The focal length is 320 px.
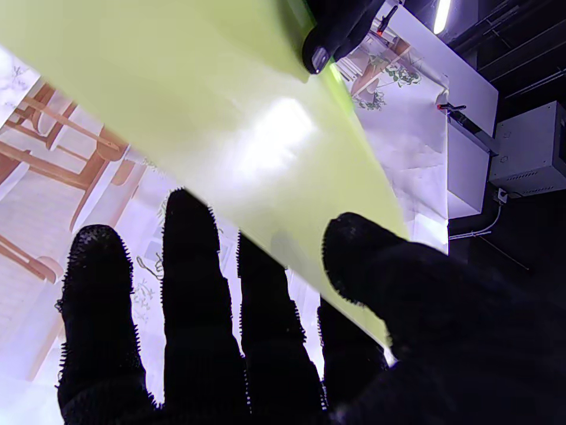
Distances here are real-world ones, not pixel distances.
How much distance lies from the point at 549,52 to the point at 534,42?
0.134 metres

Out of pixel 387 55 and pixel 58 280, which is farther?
pixel 387 55

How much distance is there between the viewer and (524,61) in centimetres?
238.8

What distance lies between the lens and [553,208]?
2.122 meters

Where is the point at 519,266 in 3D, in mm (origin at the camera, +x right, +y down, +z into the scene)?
(1570, 359, 2126)

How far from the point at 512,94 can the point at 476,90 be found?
1.703ft

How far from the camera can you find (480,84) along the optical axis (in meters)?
2.259

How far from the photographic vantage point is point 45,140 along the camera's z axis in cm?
56.8

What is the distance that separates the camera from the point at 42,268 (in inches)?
20.07

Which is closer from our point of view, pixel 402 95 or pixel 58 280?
pixel 58 280

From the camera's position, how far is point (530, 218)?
2.198 meters

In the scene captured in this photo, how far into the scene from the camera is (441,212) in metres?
1.048

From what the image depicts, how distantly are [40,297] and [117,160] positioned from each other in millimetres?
276

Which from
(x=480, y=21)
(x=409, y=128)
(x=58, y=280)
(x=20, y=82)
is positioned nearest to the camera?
(x=20, y=82)

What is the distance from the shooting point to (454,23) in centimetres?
317.2

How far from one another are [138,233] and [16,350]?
9.65 inches

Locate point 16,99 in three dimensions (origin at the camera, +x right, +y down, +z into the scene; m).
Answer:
(-0.367, -0.155, 0.438)

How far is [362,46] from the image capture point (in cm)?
112.2

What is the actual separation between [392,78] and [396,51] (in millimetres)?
131

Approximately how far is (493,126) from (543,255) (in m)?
0.942

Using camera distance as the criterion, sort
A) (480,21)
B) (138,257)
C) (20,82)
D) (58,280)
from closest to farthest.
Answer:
(20,82)
(58,280)
(138,257)
(480,21)

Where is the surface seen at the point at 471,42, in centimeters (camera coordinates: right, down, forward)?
(173.5, -156.0, 296.7)

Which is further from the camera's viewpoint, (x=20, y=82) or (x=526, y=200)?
(x=526, y=200)
